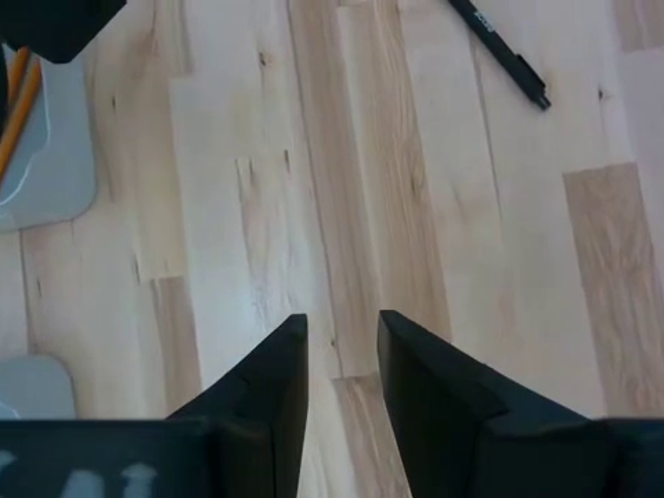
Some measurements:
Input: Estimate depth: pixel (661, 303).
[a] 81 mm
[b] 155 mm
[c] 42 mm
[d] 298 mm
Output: d
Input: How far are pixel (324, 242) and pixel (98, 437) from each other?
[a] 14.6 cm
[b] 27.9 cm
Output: b
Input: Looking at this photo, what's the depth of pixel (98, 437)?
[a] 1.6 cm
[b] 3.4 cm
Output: b
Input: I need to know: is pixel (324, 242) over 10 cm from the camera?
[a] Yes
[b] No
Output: a
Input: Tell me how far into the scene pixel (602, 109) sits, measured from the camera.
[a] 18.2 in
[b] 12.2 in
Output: b
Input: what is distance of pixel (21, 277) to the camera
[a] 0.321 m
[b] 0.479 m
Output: a
